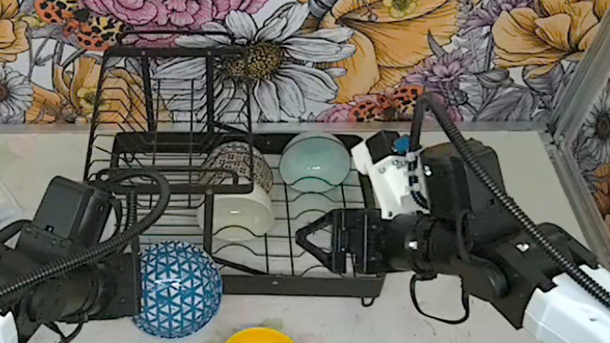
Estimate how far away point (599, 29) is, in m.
1.124
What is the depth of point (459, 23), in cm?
112.1
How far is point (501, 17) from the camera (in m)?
1.107
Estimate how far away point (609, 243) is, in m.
1.146
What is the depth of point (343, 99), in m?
1.240
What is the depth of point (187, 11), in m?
1.095
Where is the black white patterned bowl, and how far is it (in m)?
(248, 167), 0.855 m
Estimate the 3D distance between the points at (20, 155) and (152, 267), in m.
0.476
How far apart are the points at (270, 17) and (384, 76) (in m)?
0.241
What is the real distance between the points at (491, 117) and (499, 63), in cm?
13.4
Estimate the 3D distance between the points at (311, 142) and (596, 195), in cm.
51.8
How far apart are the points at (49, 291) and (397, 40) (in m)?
0.799
